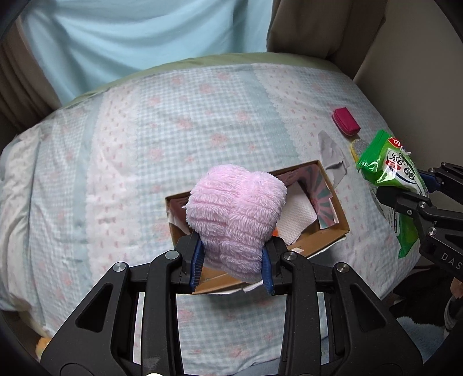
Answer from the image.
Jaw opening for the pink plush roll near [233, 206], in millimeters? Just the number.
48

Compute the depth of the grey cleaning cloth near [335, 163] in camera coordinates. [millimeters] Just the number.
450

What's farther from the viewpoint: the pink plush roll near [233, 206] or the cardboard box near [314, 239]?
cardboard box

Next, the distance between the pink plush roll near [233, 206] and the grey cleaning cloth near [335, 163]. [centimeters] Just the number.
46.9

